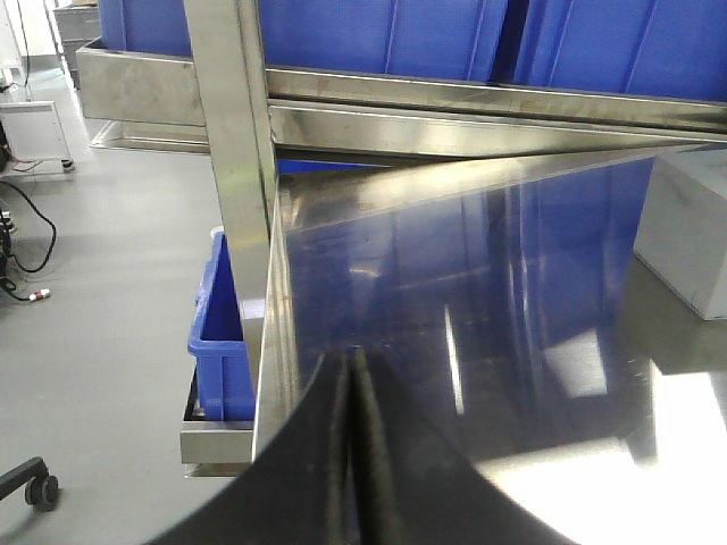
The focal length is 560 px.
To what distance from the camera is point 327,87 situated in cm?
61.0

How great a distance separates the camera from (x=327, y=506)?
66mm

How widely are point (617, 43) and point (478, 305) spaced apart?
45.3 centimetres

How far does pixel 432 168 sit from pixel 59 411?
1.224 m

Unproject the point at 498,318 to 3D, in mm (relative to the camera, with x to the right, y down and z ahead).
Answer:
(96, 47, 373)

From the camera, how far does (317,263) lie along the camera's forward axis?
0.442 meters

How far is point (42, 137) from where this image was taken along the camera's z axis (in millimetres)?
2626

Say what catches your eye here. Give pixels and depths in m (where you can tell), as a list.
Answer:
- caster wheel (42,489): 1.141 m
- black cable (53,231)

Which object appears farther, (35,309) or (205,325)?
(35,309)

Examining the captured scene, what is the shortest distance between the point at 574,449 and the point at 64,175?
2.846 metres

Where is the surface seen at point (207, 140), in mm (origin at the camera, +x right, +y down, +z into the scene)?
(-161, -120, 622)

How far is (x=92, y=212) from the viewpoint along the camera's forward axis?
2.325m

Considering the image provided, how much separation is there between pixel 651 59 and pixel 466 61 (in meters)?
0.220

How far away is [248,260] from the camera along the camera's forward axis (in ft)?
2.155

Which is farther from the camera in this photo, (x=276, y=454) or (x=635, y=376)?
(x=635, y=376)

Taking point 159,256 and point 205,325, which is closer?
point 205,325

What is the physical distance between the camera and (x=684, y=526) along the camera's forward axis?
0.784 ft

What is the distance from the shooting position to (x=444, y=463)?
7.7 cm
